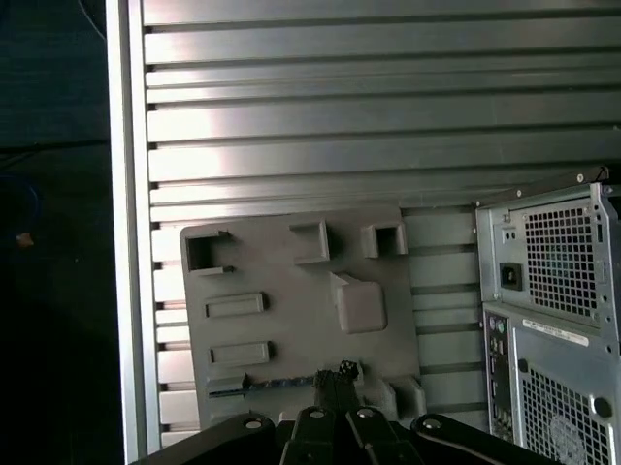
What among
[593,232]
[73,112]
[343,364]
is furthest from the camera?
[73,112]

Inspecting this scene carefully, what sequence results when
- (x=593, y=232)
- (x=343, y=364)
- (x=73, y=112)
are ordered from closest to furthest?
1. (x=593, y=232)
2. (x=343, y=364)
3. (x=73, y=112)

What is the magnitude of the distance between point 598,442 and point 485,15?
1.266ft

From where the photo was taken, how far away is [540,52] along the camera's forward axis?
39.0cm

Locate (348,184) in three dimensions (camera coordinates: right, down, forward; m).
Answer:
(0.039, -0.053, 0.384)

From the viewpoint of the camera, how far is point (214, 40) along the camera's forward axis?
0.385 metres

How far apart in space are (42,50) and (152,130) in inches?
47.08

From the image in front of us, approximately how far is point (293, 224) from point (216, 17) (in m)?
0.230

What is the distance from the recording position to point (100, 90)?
1208 mm

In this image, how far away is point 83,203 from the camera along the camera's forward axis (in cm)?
119.0

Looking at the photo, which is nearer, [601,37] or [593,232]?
[593,232]

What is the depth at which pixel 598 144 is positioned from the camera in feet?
1.274

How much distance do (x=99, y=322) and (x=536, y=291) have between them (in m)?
1.219

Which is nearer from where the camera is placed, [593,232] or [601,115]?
[593,232]

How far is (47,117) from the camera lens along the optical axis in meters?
1.206

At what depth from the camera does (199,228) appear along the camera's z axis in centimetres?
35.8

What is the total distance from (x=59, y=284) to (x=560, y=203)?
1328 mm

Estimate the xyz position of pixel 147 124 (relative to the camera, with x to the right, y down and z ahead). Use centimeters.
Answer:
(-16.2, -11.4, 38.2)

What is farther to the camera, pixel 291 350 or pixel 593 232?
pixel 291 350

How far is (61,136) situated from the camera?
1.202m

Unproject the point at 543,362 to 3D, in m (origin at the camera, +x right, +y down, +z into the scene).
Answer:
(0.173, 0.093, 0.281)

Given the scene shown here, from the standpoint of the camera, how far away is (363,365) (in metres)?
0.371

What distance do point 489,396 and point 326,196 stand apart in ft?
0.815
